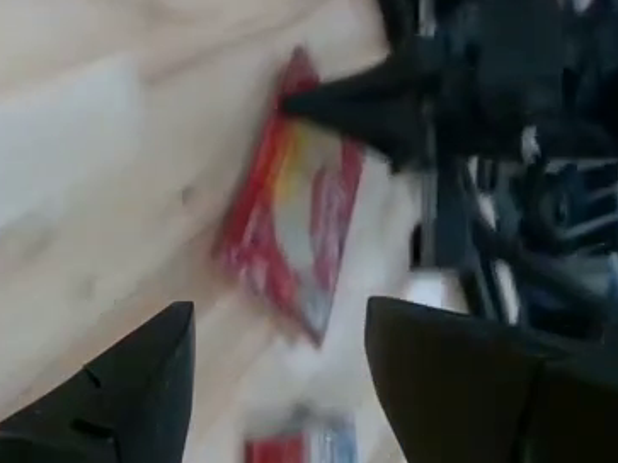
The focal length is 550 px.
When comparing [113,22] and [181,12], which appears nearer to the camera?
[113,22]

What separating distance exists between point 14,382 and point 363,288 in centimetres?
29.5

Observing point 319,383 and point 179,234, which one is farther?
point 319,383

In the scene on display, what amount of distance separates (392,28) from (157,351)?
53.7 cm

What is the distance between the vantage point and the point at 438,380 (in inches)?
2.98

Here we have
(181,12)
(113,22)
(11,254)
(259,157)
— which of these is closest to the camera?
(11,254)

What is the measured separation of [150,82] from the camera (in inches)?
10.24

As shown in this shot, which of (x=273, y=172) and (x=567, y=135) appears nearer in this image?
(x=567, y=135)

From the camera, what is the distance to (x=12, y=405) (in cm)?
18.0

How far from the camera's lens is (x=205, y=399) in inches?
10.54

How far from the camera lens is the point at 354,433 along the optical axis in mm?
385

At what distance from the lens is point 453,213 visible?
0.991 feet

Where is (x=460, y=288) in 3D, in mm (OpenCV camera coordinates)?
(166, 64, 648)

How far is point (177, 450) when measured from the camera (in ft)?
0.287

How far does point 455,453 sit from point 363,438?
1.183ft

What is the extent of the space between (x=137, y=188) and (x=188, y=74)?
7.6 cm

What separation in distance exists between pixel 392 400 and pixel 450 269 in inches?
8.54

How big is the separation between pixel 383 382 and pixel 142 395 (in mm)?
43

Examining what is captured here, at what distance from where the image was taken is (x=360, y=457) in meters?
0.405

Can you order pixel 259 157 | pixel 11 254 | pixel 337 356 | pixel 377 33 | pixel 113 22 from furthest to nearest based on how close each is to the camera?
pixel 377 33
pixel 337 356
pixel 259 157
pixel 113 22
pixel 11 254

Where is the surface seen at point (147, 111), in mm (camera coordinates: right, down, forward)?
(-78, -57, 255)

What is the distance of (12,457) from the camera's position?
0.041 m

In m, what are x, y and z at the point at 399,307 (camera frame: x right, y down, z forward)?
(0.015, 0.013, 0.095)
